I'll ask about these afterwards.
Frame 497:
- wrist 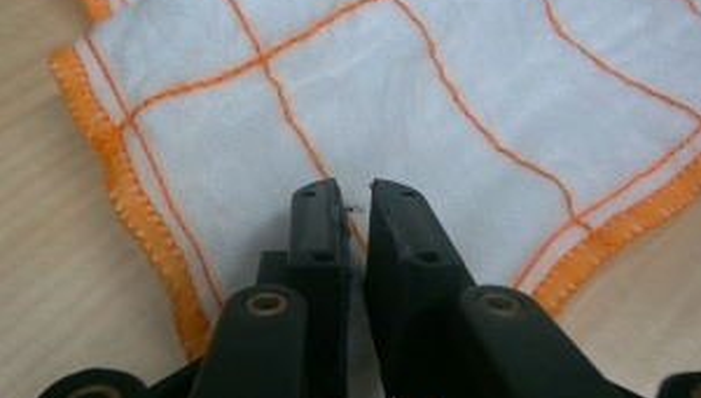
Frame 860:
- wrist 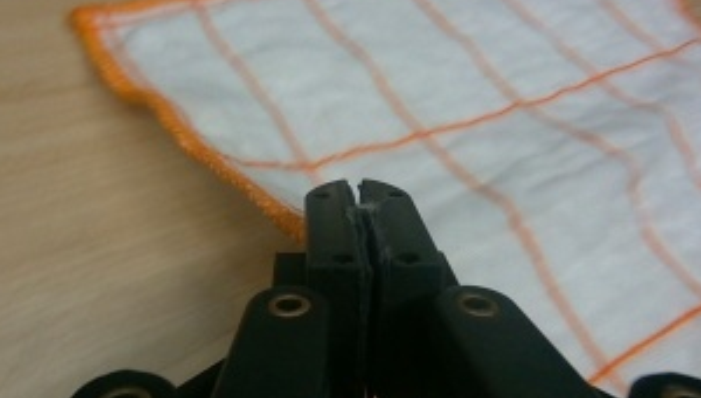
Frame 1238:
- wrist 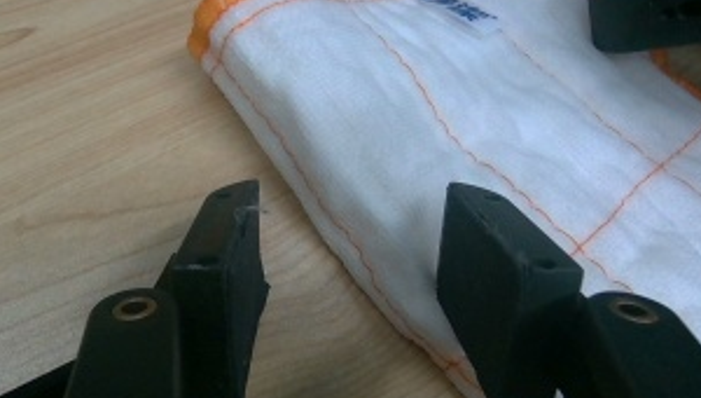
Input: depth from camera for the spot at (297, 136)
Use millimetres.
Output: approx. 107 millimeters
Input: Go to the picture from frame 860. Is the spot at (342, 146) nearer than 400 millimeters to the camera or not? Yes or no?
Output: yes
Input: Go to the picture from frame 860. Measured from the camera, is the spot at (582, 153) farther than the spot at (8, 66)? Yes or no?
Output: yes
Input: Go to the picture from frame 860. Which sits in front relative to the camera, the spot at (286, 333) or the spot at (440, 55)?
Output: the spot at (286, 333)
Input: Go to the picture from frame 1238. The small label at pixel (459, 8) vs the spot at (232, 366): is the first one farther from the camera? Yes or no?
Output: yes
